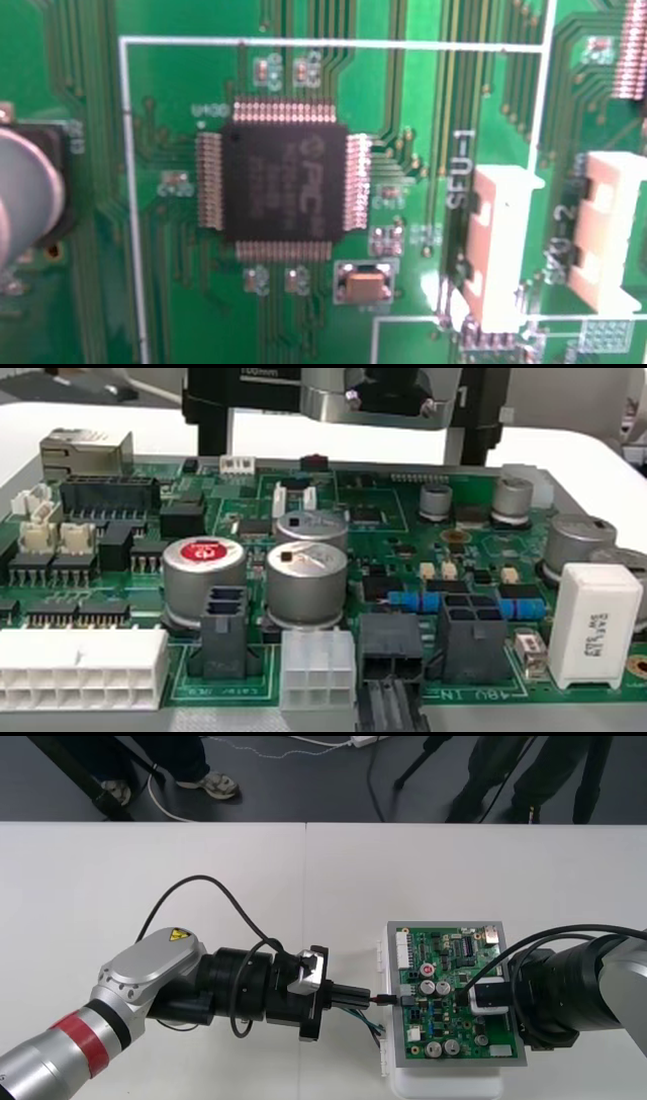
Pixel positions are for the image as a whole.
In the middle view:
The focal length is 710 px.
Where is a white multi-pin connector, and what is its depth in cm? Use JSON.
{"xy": [78, 667], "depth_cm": 12.5}
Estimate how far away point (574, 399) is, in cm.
178.5
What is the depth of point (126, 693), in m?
0.13
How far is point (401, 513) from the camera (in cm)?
23.0
